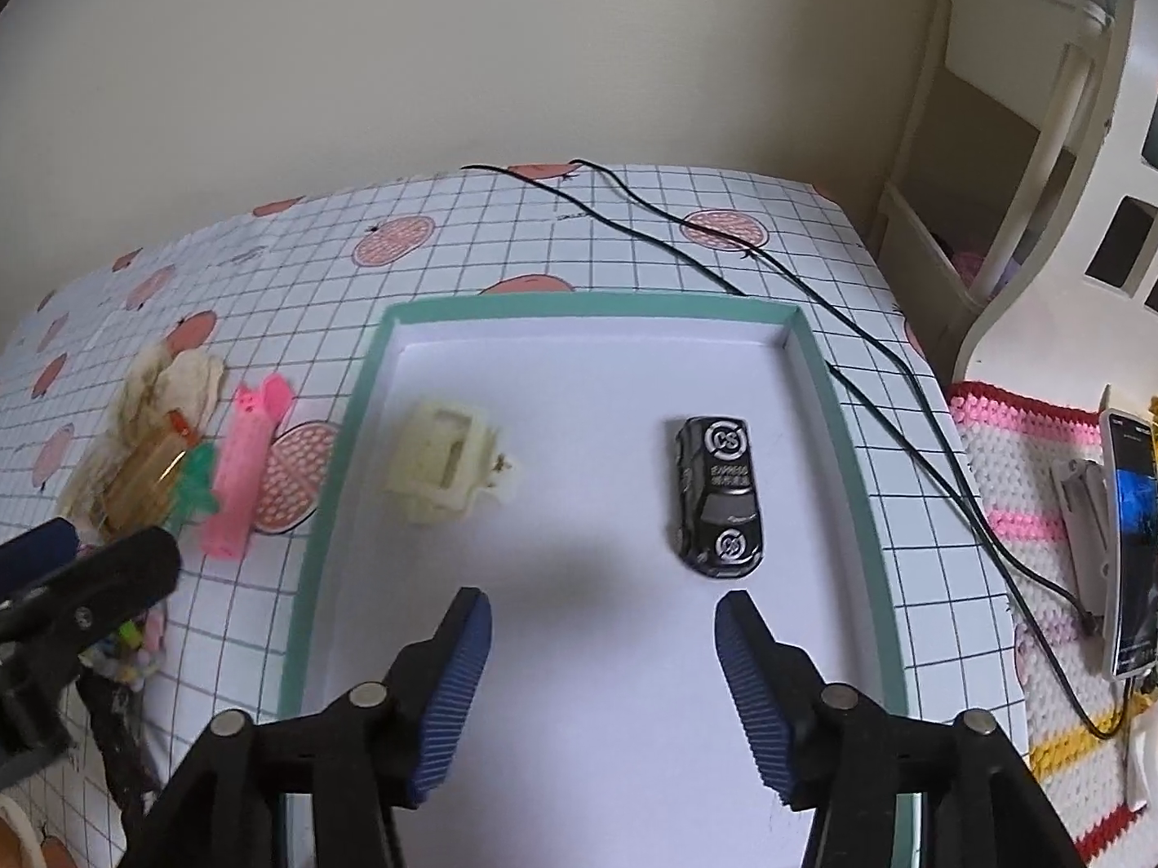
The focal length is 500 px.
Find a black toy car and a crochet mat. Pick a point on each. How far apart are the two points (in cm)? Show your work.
Black toy car: pixel (716, 500), depth ≈ 19.3 cm
Crochet mat: pixel (1022, 447), depth ≈ 24.7 cm
Gap across the image ≈ 23.9 cm
Depth gap = 24.7 - 19.3 = 5.4 cm
Straight-line distance = sqrt(gap across the image^2 + depth gap^2) = sqrt(23.9^2 + 5.4^2) = 24.5 cm
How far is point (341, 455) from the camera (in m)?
0.207
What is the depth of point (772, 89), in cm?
35.6
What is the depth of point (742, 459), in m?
0.199
